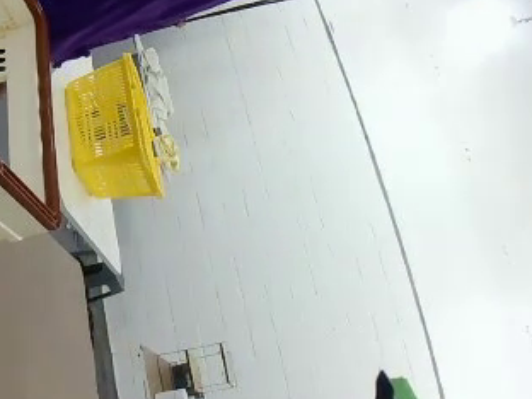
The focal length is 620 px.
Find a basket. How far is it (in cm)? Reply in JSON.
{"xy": [115, 161], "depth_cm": 155.0}
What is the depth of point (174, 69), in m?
4.924
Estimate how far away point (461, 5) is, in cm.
442.3
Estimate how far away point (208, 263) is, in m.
4.459
